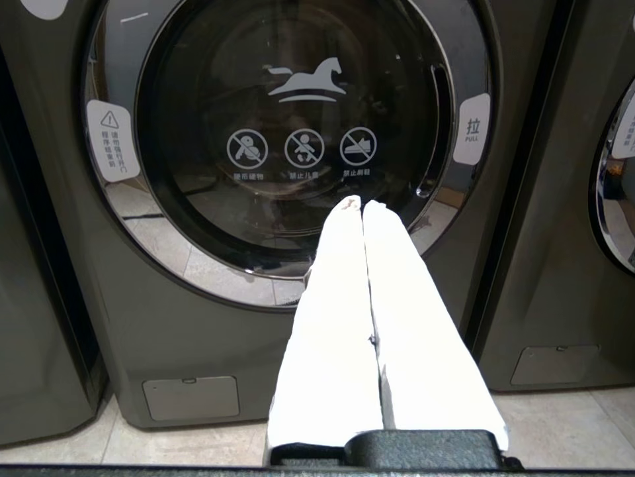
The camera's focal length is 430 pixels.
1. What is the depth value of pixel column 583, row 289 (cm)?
77 cm.
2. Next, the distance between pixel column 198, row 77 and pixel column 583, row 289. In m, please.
0.73 m.
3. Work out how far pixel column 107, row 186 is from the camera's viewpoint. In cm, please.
55 cm.
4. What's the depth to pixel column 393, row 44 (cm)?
53 cm.
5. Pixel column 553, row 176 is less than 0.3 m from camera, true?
No.
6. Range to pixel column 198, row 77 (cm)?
51 cm.
